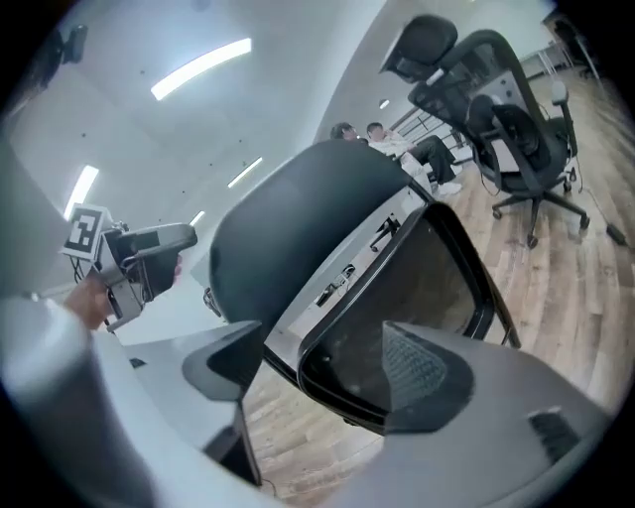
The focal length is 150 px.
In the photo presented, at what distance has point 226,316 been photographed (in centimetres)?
23.1

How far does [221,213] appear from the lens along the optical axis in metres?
4.573

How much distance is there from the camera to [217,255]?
0.233 m

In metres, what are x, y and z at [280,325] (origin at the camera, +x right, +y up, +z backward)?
(-0.083, -0.166, -0.309)

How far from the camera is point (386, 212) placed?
1.119ft

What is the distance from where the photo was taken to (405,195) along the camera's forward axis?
36.1cm

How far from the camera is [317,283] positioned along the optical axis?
29.8 centimetres

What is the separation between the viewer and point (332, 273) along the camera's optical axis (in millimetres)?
305

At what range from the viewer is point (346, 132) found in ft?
3.826

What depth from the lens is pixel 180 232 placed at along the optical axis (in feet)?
0.520
